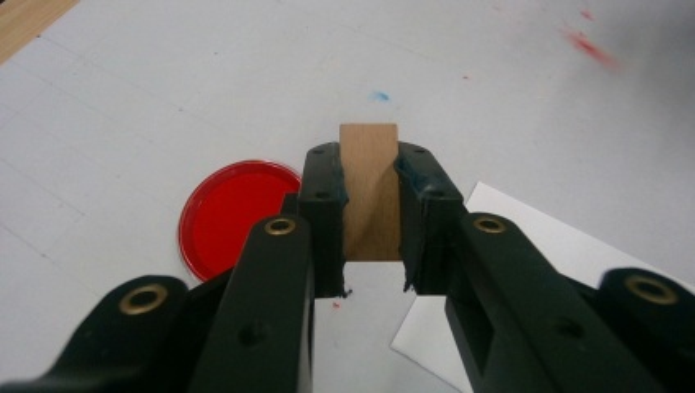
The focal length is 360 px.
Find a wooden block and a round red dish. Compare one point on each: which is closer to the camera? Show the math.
Wooden block: pixel (367, 140), depth ≈ 10.1 cm
Round red dish: pixel (238, 197), depth ≈ 20.1 cm
Depths: 10.1 < 20.1
Closer: wooden block
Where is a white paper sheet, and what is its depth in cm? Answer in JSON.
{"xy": [581, 256], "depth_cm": 19.1}
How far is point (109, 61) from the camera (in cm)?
26.6
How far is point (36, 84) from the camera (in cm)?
26.1
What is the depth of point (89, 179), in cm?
22.6
